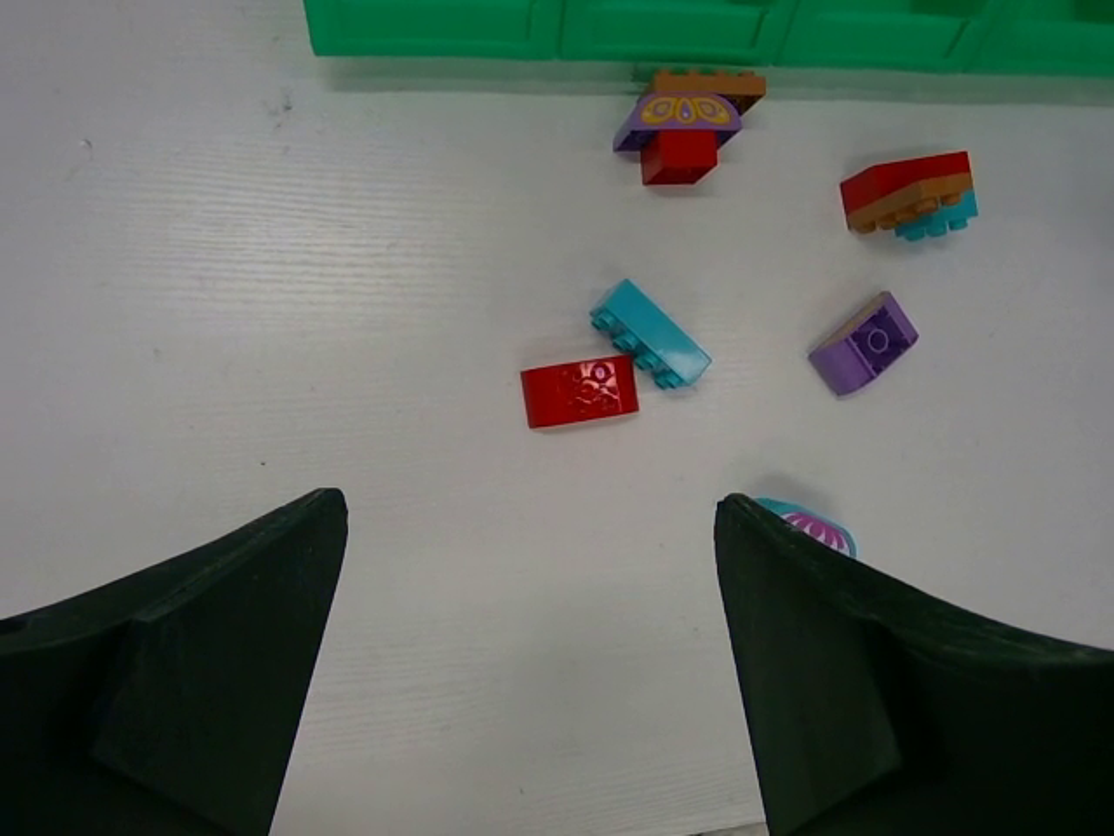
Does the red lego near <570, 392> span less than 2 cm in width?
Nope
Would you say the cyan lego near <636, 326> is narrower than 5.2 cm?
Yep
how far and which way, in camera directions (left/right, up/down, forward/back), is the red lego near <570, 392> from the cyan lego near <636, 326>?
Left by 3.4 cm, then down by 3.4 cm, then forward by 0.7 cm
